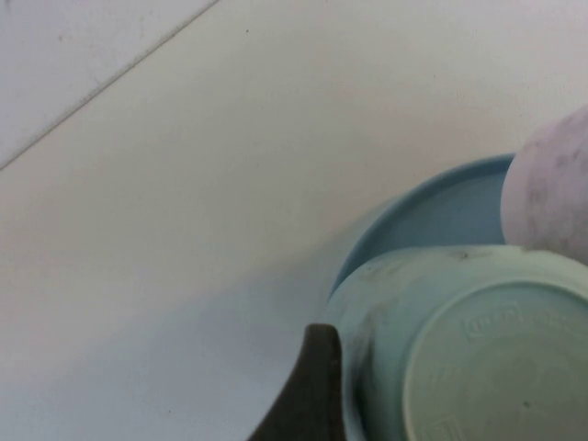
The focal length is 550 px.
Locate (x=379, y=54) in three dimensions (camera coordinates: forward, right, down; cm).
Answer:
(27.9, 4.5, -8.7)

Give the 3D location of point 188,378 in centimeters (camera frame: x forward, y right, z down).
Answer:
(25.2, -4.6, 6.8)

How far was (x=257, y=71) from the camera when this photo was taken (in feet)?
0.919

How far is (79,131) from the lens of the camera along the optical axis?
27.8cm

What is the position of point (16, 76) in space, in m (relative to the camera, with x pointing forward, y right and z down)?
(0.246, -0.121, -0.067)

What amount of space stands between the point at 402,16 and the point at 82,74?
161 millimetres

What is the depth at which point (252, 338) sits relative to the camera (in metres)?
0.255

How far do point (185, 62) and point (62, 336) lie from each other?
14.7cm

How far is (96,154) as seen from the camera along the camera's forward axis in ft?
0.903

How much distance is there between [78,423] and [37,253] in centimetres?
8.2

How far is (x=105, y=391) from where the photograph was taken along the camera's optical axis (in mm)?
253

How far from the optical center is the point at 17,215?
271mm

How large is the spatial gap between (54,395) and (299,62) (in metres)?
0.196

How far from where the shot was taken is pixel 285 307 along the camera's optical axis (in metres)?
0.256

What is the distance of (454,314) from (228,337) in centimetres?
16.8

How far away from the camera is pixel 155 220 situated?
26.7cm

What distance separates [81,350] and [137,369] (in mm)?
28

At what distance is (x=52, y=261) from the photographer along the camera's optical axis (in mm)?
266
